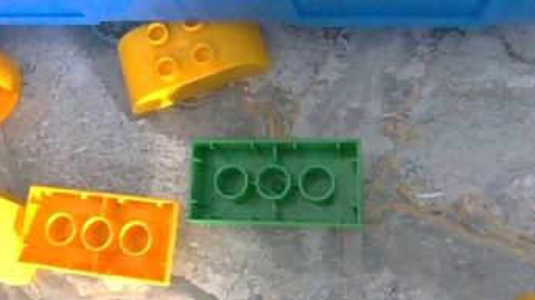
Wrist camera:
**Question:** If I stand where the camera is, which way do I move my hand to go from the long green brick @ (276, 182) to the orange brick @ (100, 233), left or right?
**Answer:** left

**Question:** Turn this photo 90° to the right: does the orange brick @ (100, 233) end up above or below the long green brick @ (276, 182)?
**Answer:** above

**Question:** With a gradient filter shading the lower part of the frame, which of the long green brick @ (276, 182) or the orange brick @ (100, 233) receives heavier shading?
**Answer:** the orange brick

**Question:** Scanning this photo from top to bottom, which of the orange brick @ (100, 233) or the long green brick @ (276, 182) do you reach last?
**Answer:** the orange brick

